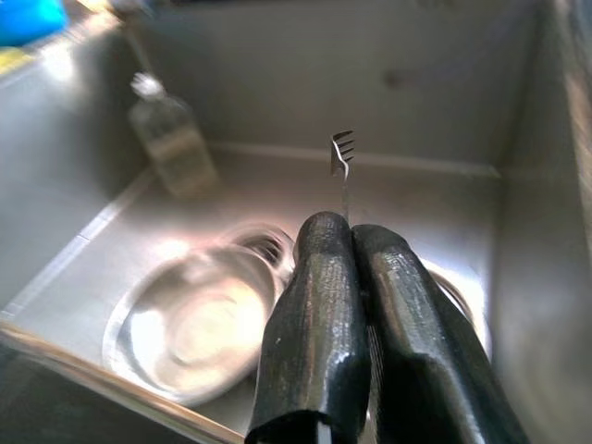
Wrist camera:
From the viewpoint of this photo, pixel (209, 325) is 0.41 meters away.
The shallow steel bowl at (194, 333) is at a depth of 0.40 meters.
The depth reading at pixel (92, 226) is 0.54 meters.
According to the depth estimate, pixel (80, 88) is 0.49 meters from the camera.
